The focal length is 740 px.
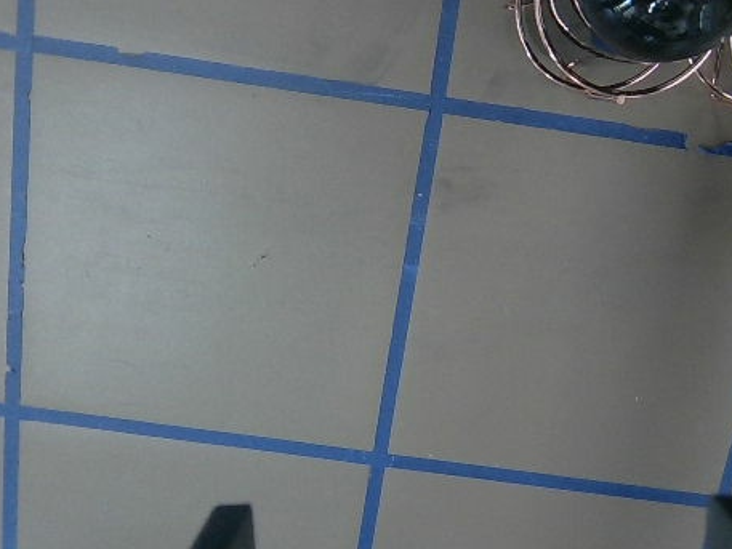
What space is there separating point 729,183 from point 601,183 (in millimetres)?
79

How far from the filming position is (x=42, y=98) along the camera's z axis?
1.479 feet

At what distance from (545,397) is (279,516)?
0.199m

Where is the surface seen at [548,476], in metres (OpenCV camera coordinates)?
(0.124, 0.137, 0.501)

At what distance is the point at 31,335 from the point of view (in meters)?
0.495

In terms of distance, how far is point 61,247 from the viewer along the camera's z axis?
1.564 ft

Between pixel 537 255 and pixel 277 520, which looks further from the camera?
pixel 277 520

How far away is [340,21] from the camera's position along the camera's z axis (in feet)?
1.398

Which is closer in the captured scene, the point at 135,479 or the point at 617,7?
the point at 617,7

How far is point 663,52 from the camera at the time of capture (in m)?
0.267

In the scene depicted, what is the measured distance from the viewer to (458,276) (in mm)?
465

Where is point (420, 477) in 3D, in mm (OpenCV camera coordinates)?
(37, 138, 507)

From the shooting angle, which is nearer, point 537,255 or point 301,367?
point 537,255

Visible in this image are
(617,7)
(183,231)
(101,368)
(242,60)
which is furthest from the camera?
(101,368)

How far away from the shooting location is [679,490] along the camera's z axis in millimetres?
498

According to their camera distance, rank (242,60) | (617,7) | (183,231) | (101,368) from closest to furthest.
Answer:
1. (617,7)
2. (242,60)
3. (183,231)
4. (101,368)

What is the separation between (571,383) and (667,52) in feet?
0.871

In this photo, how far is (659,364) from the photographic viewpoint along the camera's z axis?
0.473 m

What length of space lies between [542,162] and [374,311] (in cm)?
14.1

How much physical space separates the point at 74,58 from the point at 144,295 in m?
0.149

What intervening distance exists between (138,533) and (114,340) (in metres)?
0.143

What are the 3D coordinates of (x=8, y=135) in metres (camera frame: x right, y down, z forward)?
(-0.214, -0.084, 0.459)

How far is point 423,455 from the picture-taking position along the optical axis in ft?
1.647
